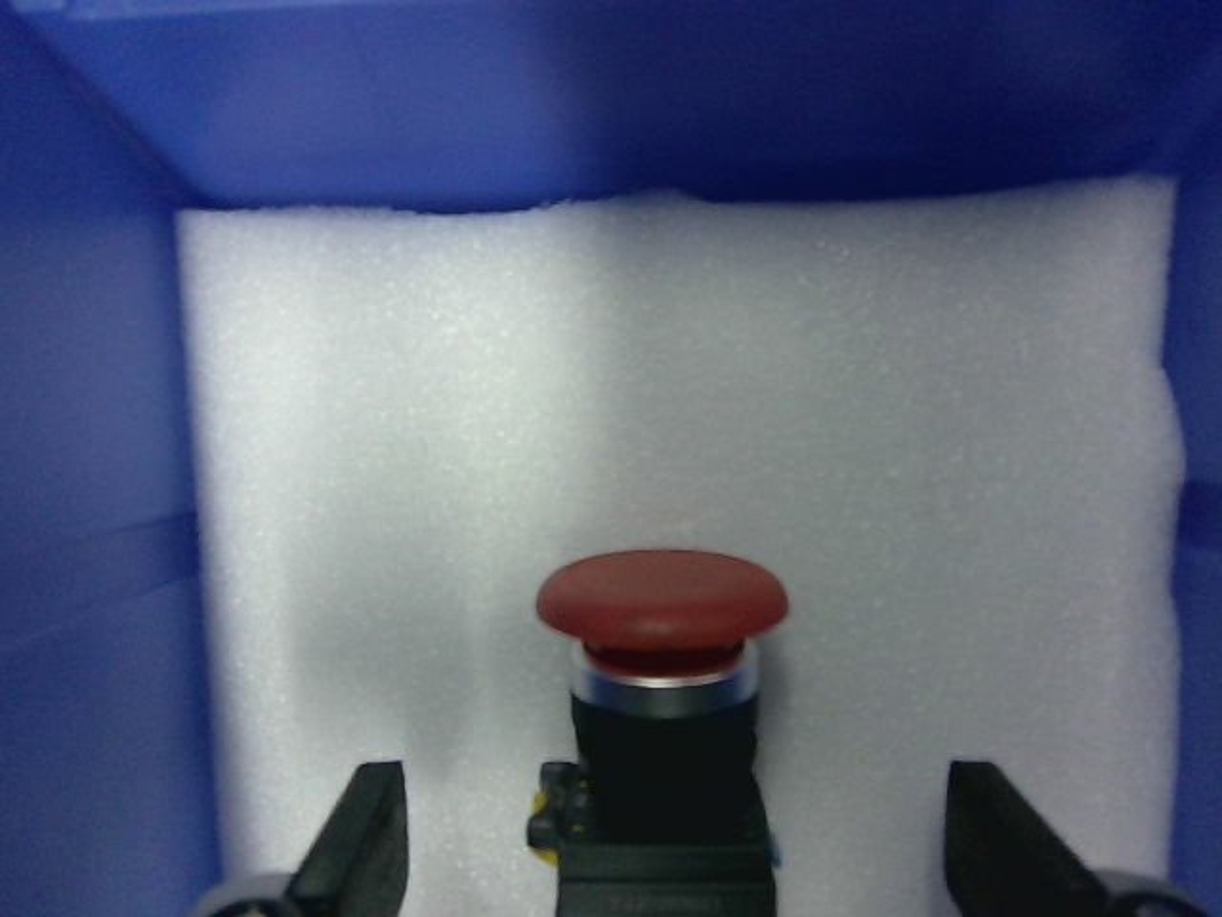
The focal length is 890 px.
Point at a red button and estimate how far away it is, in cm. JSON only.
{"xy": [634, 602], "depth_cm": 12.8}
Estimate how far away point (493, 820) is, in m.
0.16
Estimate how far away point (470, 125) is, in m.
0.14
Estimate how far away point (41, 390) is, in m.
0.12
